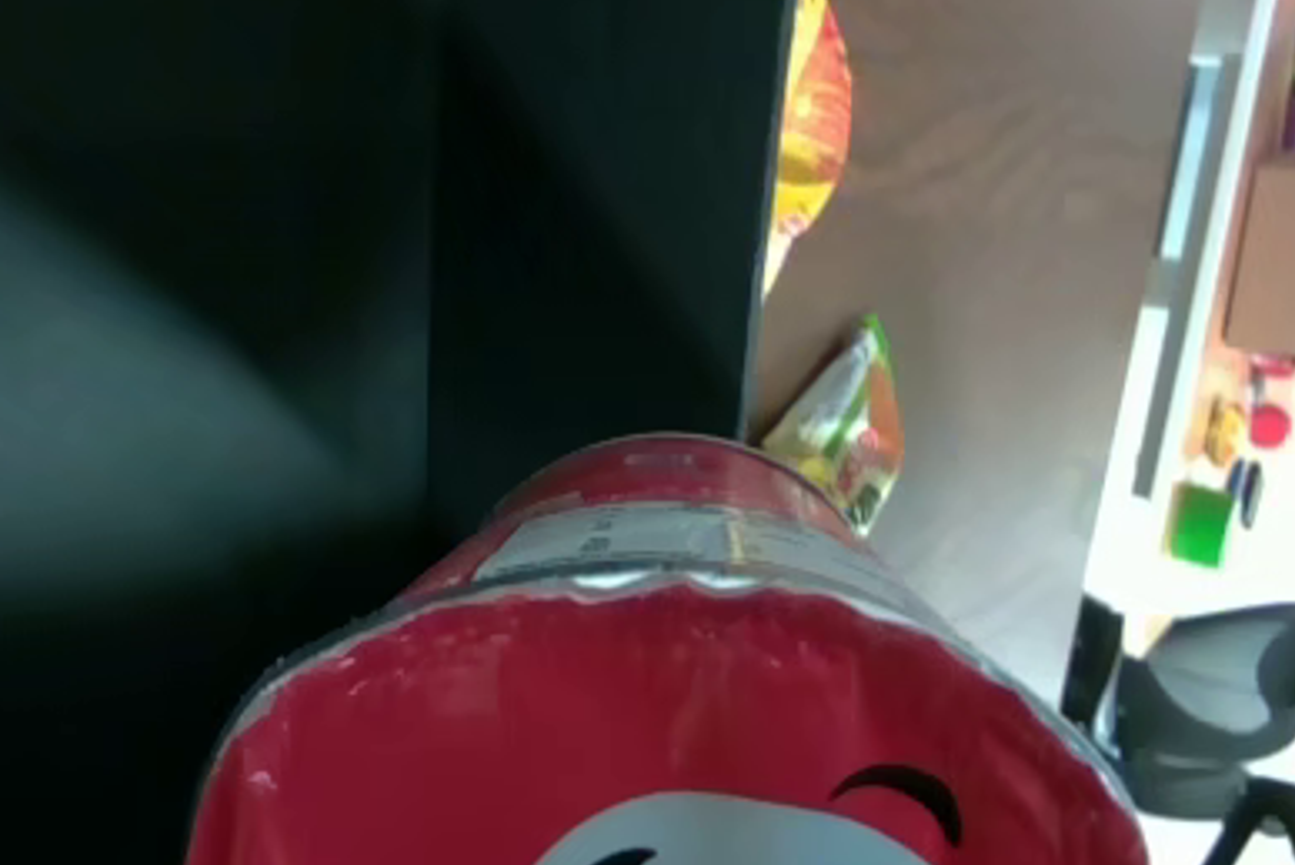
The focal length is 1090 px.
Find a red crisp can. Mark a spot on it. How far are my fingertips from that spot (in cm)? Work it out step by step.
Where the fingertips would meet: at (634, 853), depth ≈ 9.5 cm
Red crisp can: at (649, 813), depth ≈ 5.9 cm
Ahead = object depth - fingertip depth = 5.9 - 9.5 = -3.6 cm
Right of the fingertips ≈ 0.1 cm
Down from the fingertips ≈ -1.5 cm
Total distance = sqrt(ahead^2 + right^2 + down^2) = sqrt((-3.6)^2 + 0.1^2 + (-1.5)^2) = 3.9 cm
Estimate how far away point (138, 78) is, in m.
0.165
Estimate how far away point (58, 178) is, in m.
0.159
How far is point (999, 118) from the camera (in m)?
0.483
